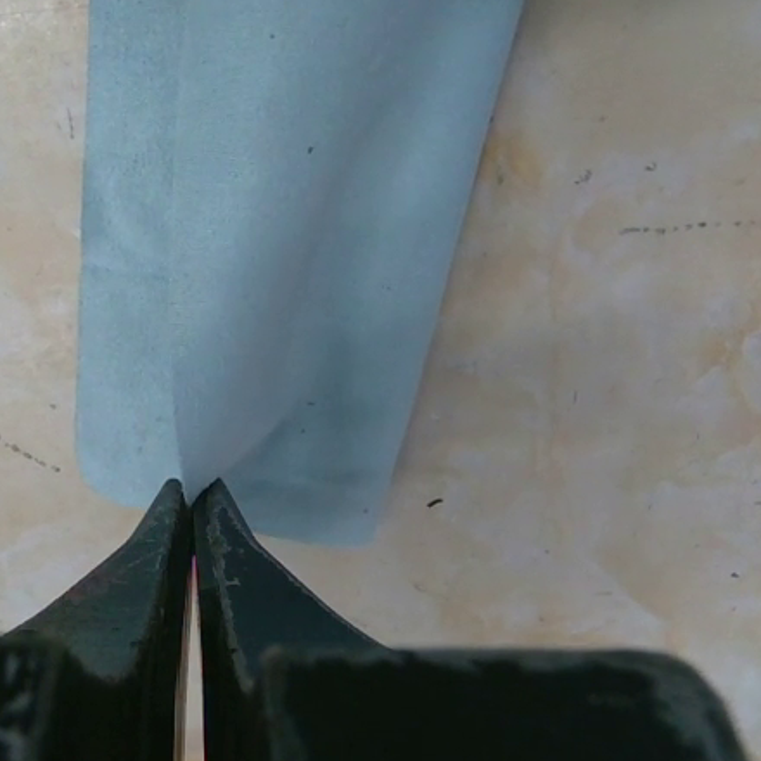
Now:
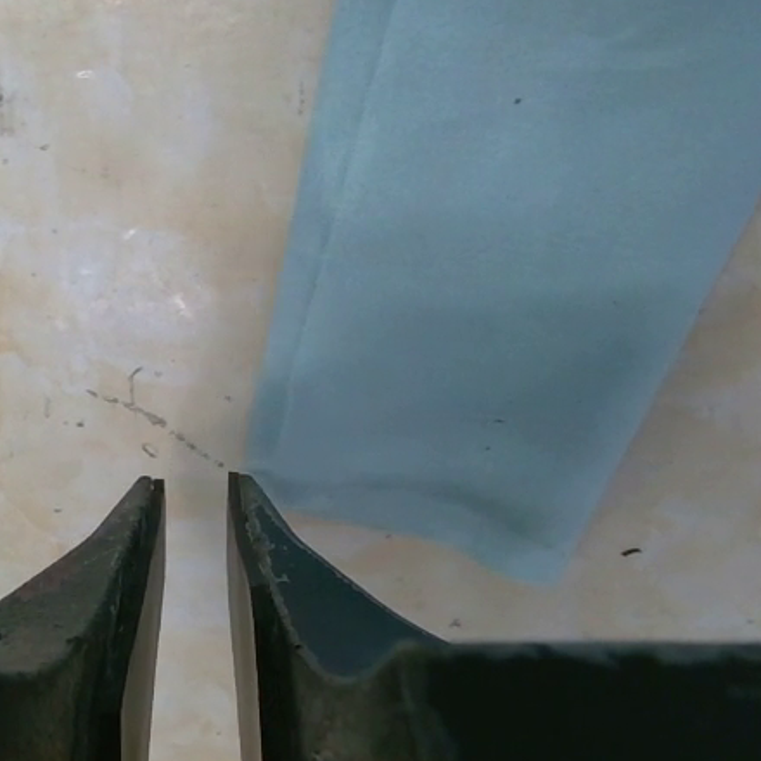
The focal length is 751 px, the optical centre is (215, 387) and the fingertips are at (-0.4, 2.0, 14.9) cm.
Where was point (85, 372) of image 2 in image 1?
out of view
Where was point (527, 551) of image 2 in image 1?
[347, 518]
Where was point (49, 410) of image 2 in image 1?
out of view
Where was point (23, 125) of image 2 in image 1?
out of view
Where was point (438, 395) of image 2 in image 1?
[245, 383]
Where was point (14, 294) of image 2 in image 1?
out of view
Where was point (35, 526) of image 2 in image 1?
out of view
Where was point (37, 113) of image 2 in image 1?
out of view
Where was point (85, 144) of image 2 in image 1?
out of view
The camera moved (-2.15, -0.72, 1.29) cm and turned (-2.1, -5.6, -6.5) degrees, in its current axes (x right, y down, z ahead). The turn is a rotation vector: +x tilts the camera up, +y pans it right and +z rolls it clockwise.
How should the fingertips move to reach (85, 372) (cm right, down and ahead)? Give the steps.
Match in image 1: out of view, so can't triangulate
Depth by eye ~ 15.6 cm
Right of the camera = (x - centre x) * depth / focal length = (85 - 215) * 15.6 / 751 = -2.7 cm
Down from the camera = (y - centre y) * depth / focal length = (372 - 387) * 15.6 / 751 = -0.3 cm
Offset = (right, down, depth) - fingertips = (-2.7, -0.3, 15.6) - (-0.4, 2.0, 14.9) = (-2.3, -2.3, 0.7) cm
Between the fingers? no
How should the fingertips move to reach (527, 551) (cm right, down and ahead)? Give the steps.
Match in image 1: (347, 518)
Lens distortion: small
Without the rotation = (347, 518) rotated by (2.1, 5.6, 6.5) degrees = (408, 511)
Disparity in x = 408 - 527 = -119 px
Pixels from centre = 408 - 215 = 193 px
Depth = (focal length * move right - pixels from centre * move ahead) / disparity = (751 * (-2.15) - 193 * 1.29) / (-119) = (-1614.65 - 248.97) / (-119) = -1863.62 / (-119) = 15.7 cm
Right of the camera = (x - centre x) * depth / focal length = (527 - 215) * 15.7 / 751 = 6.5 cm
Down from the camera = (y - centre y) * depth / focal length = (551 - 387) * 15.7 / 751 = 3.4 cm
Offset = (right, down, depth) - fingertips = (6.5, 3.4, 15.7) - (-0.4, 2.0, 14.9) = (6.9, 1.4, 0.8) cm
Between the fingers? no
